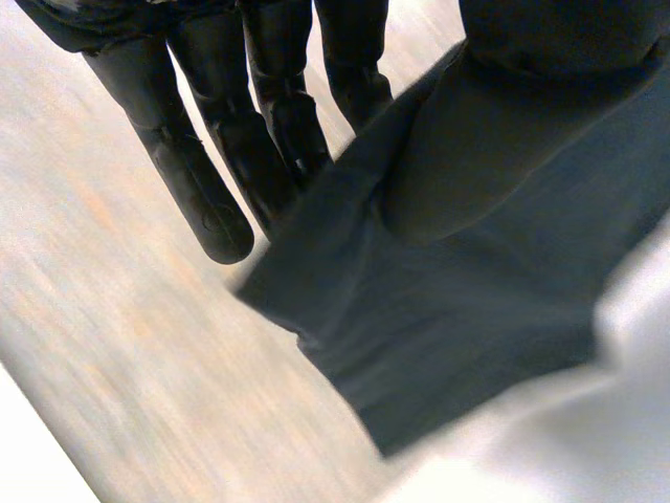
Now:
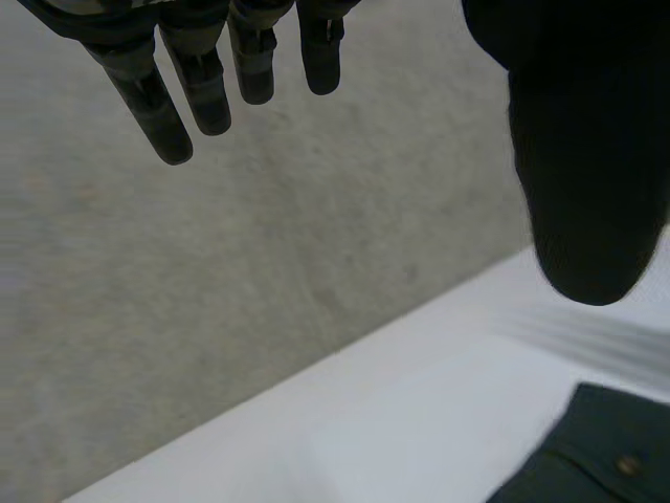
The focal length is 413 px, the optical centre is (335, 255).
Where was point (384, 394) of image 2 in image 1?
[624, 407]
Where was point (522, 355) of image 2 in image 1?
out of view
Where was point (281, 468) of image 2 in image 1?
out of view
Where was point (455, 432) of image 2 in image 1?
out of view
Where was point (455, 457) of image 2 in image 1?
out of view
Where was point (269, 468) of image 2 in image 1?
out of view
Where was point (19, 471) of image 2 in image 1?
out of view
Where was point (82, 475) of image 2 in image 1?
out of view
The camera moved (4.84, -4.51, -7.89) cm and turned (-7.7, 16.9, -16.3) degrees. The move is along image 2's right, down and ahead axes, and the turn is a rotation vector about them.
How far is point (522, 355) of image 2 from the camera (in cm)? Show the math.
Same point in image 1: out of view, so can't triangulate
Depth by eye ≈ 59.4 cm
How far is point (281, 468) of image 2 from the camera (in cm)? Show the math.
Same point in image 1: out of view, so can't triangulate
Depth by eye ≈ 53.7 cm
